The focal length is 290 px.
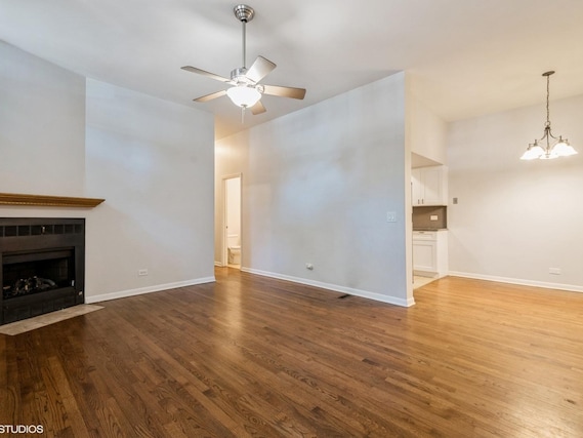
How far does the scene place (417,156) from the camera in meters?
5.02

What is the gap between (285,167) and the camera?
545cm

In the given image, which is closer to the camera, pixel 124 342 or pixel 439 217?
pixel 124 342

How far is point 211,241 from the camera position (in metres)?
5.33

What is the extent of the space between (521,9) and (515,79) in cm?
172

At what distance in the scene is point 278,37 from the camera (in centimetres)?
302

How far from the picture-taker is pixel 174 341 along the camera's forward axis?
274 cm

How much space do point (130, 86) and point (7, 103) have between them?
1.44 meters

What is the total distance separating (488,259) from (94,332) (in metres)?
6.20

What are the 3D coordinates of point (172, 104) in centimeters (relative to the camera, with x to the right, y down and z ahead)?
(-199, -192, 480)

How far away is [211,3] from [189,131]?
2752 millimetres

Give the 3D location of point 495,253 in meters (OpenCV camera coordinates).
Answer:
(3.71, 0.64, 5.33)

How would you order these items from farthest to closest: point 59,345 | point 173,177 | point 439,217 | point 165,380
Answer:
point 439,217 > point 173,177 > point 59,345 > point 165,380

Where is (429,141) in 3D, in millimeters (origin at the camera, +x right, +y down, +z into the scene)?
(2459, -1386, 5192)

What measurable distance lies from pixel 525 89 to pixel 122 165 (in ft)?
20.0

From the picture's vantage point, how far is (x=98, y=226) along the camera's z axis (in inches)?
158

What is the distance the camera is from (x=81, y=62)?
3496mm

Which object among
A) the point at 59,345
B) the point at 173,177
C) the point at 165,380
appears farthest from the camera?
the point at 173,177

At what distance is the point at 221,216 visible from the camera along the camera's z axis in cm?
693

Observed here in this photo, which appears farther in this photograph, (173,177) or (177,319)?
(173,177)

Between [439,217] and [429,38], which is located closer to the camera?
[429,38]

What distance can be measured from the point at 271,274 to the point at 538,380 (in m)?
4.22

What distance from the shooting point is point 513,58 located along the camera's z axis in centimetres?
350
